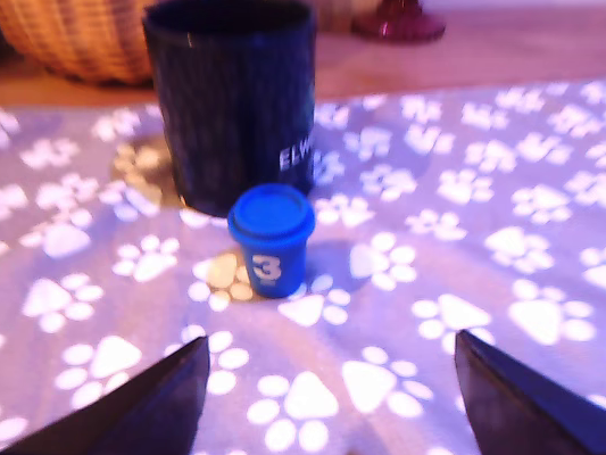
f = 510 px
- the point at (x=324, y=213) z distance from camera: 27.3 cm
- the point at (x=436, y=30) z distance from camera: 49.0 cm
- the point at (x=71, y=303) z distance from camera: 22.6 cm
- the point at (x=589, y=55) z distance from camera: 45.5 cm
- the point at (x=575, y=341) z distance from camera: 20.6 cm
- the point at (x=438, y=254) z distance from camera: 24.7 cm
